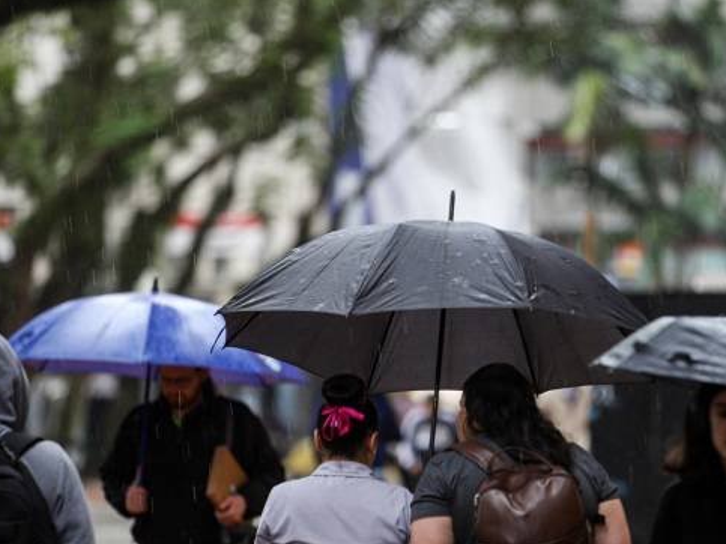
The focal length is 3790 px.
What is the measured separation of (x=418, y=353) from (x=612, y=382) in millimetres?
2169

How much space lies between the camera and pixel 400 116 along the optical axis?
6333 centimetres

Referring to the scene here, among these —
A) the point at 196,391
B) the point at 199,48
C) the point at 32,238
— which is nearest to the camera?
the point at 196,391

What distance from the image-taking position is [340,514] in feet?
35.9

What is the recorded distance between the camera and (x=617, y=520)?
10.5 m

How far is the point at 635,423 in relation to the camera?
3086 centimetres

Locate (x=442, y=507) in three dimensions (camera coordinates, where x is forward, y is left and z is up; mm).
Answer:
(10307, -217, -640)

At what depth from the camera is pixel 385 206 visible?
6542cm

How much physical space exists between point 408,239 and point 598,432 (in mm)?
19222

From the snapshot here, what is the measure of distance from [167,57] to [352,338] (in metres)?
45.5

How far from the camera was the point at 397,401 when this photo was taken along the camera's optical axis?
41.5m

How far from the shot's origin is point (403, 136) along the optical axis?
62.9 meters

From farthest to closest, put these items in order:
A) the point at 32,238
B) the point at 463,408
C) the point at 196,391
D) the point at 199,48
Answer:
the point at 199,48
the point at 32,238
the point at 196,391
the point at 463,408

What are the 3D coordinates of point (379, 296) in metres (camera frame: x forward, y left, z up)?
(11.61, -0.05, -0.08)

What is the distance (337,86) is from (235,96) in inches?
575

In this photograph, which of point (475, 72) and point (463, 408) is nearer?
point (463, 408)

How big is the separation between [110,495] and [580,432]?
35.3 metres

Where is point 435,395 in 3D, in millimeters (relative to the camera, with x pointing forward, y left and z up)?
(12315, -234, -403)

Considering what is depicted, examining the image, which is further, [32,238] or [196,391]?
[32,238]

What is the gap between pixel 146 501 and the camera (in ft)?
47.8

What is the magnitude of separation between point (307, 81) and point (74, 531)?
138 feet

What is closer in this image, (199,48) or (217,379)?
(217,379)

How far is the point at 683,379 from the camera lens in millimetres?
9183
